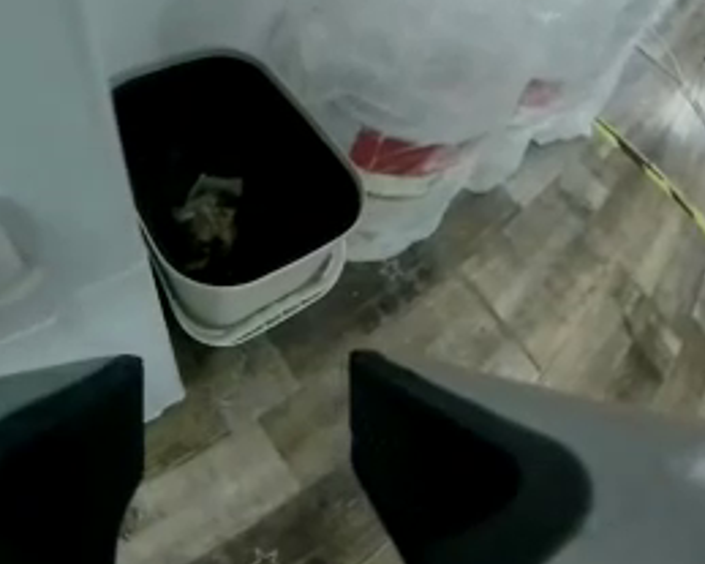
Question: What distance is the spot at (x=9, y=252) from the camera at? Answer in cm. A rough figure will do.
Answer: 7 cm

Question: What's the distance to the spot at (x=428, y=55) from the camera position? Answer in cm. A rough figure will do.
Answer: 27 cm

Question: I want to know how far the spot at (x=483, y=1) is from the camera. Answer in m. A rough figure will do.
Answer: 0.25 m

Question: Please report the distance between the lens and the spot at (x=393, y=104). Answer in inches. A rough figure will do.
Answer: 13 in

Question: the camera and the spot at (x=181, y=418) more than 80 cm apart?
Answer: no

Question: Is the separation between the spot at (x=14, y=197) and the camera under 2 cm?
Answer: no

